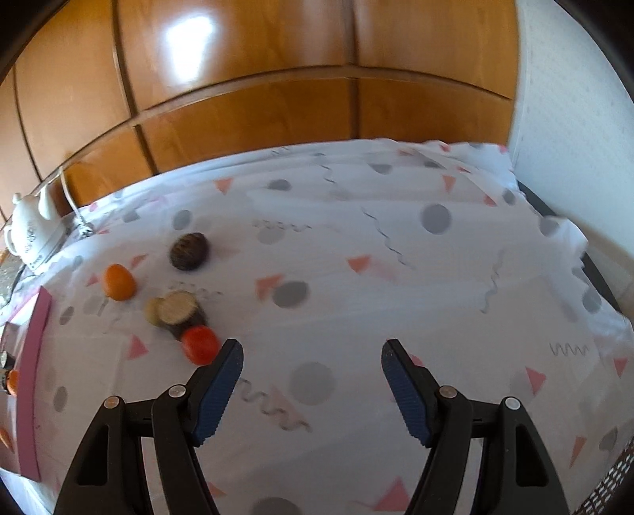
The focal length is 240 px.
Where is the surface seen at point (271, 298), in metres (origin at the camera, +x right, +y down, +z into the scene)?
(-0.033, 0.018, 0.198)

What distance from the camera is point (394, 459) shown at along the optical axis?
4.23 inches

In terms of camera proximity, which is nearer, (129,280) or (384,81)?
(129,280)

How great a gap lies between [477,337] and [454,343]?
0.02 m

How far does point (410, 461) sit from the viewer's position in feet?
0.34

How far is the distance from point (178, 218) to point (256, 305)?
0.630 ft

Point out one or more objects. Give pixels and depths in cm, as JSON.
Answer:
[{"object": "patterned tablecloth", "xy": [357, 246], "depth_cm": 23.4}, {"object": "red fruit", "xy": [200, 345], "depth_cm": 15.2}]

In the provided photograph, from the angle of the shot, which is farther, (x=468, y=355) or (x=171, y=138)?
(x=171, y=138)

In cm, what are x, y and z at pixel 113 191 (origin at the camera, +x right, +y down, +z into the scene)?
(-42.1, -18.0, 37.0)

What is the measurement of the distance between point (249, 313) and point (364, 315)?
0.09m

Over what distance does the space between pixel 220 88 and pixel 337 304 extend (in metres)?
0.38

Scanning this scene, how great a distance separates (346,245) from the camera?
23.5 centimetres

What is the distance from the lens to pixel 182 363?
0.528ft

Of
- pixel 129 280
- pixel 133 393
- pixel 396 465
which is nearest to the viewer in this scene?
pixel 396 465

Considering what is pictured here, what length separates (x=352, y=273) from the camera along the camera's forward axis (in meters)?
0.21

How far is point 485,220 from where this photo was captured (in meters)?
0.19

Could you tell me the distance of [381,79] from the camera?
0.957 feet

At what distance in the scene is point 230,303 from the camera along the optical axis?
0.653 feet
